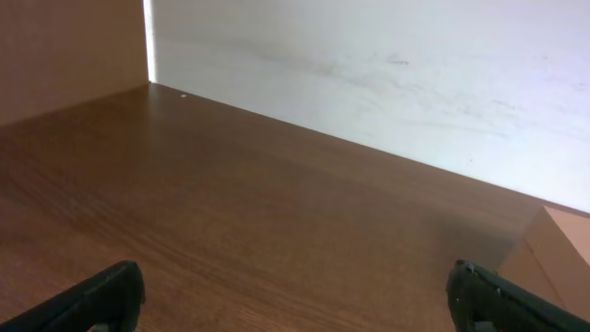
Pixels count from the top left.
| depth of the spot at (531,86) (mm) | 494 |
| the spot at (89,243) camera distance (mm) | 315 |
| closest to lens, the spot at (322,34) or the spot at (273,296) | spot at (273,296) |
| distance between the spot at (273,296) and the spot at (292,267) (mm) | 42 |
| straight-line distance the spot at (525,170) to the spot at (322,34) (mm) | 442 |
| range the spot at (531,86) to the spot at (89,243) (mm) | 648 |
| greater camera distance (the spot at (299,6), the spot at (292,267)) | spot at (299,6) |
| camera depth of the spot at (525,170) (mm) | 552 |
